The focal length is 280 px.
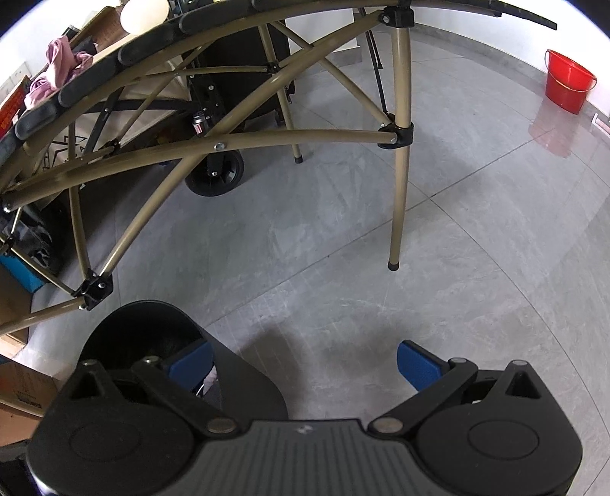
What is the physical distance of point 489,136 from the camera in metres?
0.727

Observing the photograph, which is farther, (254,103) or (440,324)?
(440,324)

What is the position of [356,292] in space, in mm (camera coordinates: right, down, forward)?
(97, 32, 545)

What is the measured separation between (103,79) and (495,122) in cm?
116.2

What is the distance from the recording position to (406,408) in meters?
0.062

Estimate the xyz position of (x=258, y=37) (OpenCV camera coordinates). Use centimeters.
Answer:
(-13.3, -65.7, 56.9)

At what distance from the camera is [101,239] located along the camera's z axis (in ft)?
2.581

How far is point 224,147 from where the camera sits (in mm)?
208

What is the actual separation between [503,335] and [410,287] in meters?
0.219

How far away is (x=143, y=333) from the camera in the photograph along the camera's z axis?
1.063 feet

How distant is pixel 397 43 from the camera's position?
0.197 meters

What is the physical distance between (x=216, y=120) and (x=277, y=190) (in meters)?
0.248

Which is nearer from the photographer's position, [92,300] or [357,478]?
[357,478]

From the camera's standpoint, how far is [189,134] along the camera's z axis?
0.983 metres

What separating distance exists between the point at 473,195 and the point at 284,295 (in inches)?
21.01

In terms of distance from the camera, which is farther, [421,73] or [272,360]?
[421,73]

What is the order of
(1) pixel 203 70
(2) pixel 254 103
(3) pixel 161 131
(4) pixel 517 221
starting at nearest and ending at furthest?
(2) pixel 254 103 → (1) pixel 203 70 → (4) pixel 517 221 → (3) pixel 161 131

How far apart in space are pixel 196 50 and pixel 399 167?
483 mm

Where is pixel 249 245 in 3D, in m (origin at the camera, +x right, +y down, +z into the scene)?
(-0.131, -0.070, 0.645)

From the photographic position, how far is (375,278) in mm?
551

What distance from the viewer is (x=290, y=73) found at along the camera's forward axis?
0.640 ft

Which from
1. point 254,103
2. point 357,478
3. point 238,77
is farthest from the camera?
point 238,77

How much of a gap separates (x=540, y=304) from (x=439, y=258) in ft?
0.859
